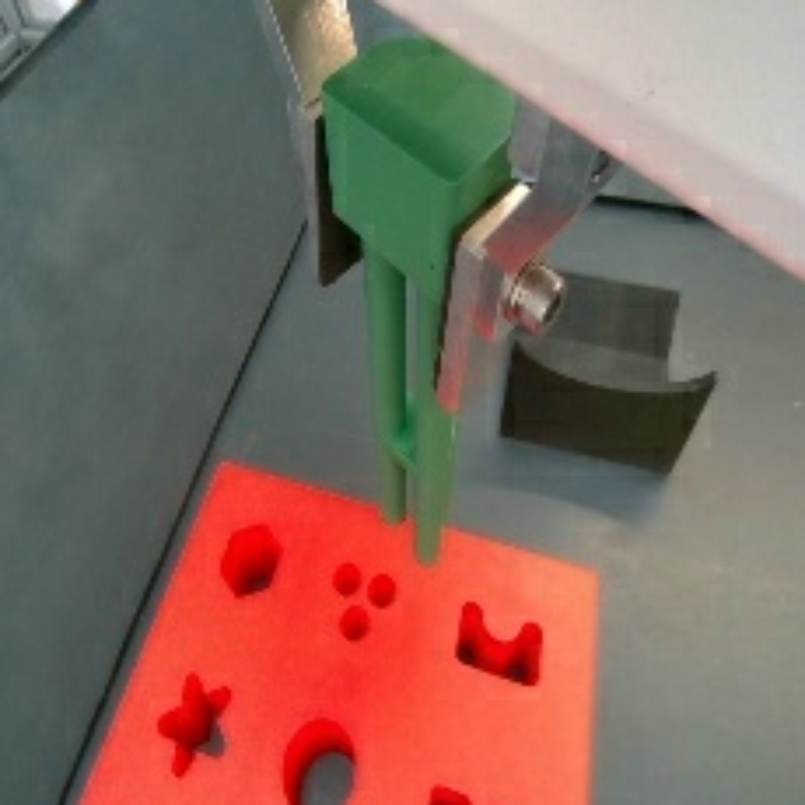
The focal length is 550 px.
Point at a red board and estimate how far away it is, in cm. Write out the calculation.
Location: (456, 691)
Edge pixels: (138, 666), (592, 683)
Size in the image = sqrt((592 - 138)^2 + (683 - 666)^2) = 454 px
True size ≈ 23.6 cm
Distance from the camera = focal length * true size / size in the image = 550 * 23.6 / 454 = 28.6 cm
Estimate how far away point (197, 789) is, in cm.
26.2
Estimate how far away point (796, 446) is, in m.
0.384
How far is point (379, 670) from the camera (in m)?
0.282
